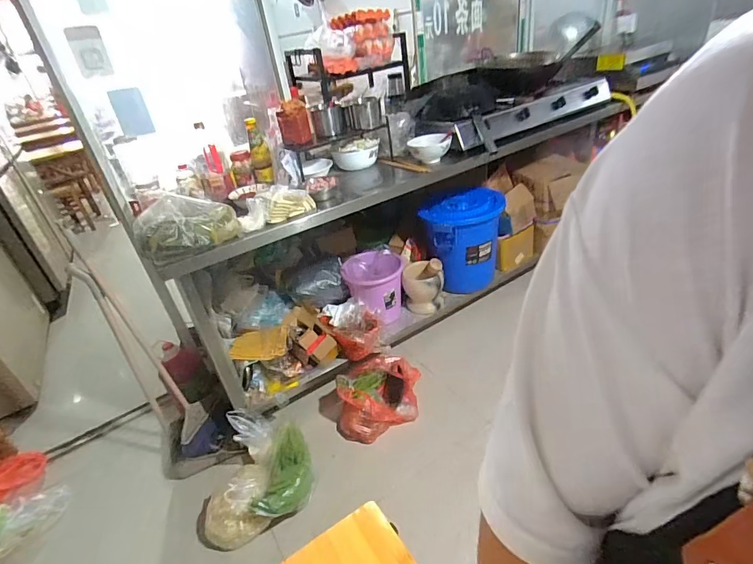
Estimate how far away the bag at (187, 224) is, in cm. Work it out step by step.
Edge pixels: (137, 243), (232, 207)
Physical size ≈ 28.9 cm
Size in the image = √((232 − 137)² + (243 − 207)²) = 102 px
Focal length ≈ 410 px
Distance = focal length × physical size / size in the image = 410 × 28.9 / 102 = 116.2 cm
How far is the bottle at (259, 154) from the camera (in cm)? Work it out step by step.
Edge pixels: (254, 118), (264, 184)
Physical size ≈ 23.2 cm
Size in the image = √((264 − 254)² + (184 − 118)²) = 67 px
Distance = focal length × physical size / size in the image = 410 × 23.2 / 67 = 142.0 cm
